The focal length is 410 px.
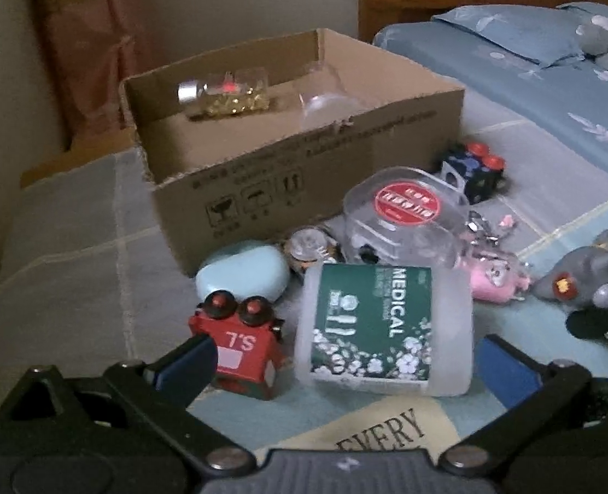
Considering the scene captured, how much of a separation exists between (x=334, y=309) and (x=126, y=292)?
0.158 metres

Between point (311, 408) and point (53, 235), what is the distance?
0.269 m

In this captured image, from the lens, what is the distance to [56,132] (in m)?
0.750

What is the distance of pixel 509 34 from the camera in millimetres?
900

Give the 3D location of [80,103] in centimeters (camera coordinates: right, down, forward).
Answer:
(-52.9, -32.6, 80.2)

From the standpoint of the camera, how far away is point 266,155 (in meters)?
0.241

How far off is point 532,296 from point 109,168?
0.396 metres

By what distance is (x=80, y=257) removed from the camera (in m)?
0.291

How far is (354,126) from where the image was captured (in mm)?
260

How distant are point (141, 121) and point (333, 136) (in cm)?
26.0

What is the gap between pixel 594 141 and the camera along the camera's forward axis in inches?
22.78

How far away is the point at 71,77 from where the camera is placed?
0.767m

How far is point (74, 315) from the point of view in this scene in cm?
25.1

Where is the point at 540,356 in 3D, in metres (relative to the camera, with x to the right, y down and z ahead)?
(0.137, 0.065, 0.204)

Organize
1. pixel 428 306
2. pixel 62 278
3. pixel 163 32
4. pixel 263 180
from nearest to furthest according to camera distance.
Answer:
pixel 428 306, pixel 263 180, pixel 62 278, pixel 163 32

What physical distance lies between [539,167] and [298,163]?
0.806 ft

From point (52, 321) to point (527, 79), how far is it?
97.5 centimetres

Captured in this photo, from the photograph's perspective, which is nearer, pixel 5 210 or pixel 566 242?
pixel 566 242

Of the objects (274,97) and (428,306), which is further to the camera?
(274,97)

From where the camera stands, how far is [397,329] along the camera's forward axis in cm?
18.0

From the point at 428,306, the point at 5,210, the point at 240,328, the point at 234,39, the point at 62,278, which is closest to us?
the point at 428,306

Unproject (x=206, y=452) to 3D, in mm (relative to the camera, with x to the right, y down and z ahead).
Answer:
(-18, 36, 64)

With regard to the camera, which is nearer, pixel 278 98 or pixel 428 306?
pixel 428 306
